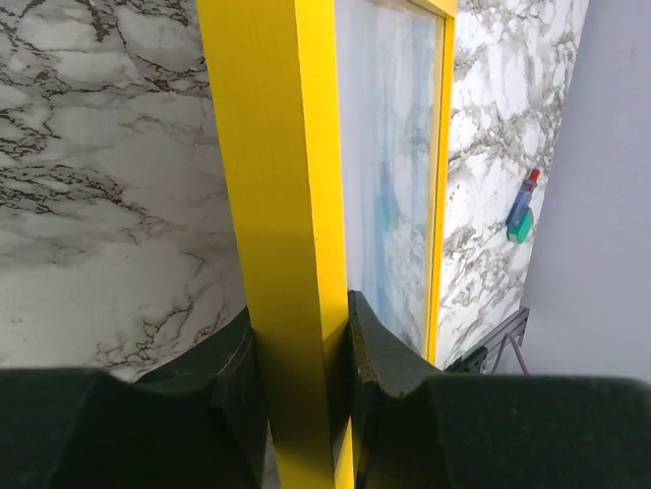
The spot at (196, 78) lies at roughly 20.7 centimeters from the camera.
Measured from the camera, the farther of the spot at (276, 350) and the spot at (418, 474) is the spot at (276, 350).
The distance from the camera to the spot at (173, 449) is 5.4 centimeters.
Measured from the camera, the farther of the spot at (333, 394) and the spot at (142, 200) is the spot at (142, 200).
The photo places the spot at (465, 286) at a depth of 56.4 centimeters.
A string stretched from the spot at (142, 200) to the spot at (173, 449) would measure 17.4 centimeters.
